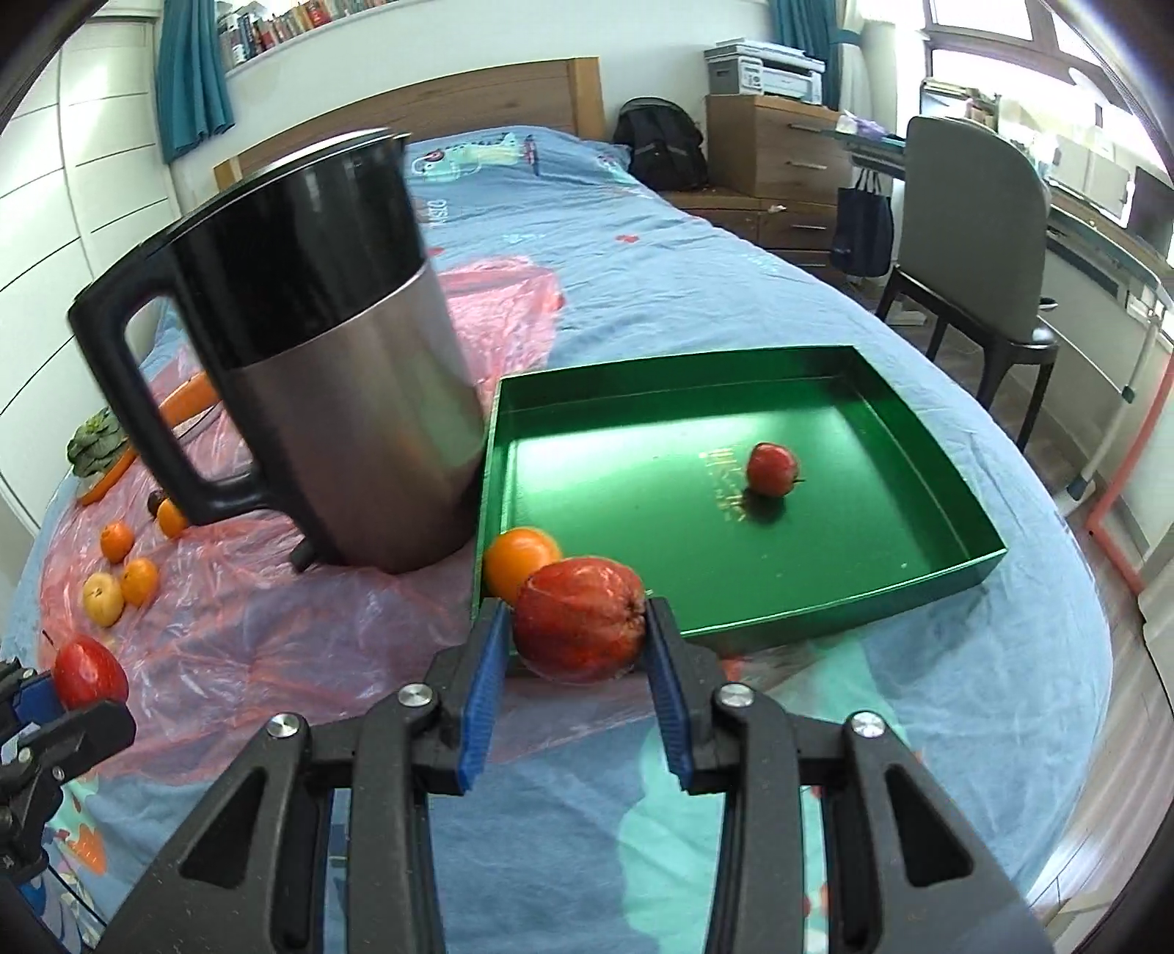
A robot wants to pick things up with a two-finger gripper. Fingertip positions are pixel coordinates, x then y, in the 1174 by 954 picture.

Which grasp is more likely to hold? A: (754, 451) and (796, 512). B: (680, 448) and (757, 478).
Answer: A

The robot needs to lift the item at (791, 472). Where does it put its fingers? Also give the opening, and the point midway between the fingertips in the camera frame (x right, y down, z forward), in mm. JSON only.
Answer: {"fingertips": [[728, 471], [808, 496]], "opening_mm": 53, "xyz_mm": [119, -5, 258]}

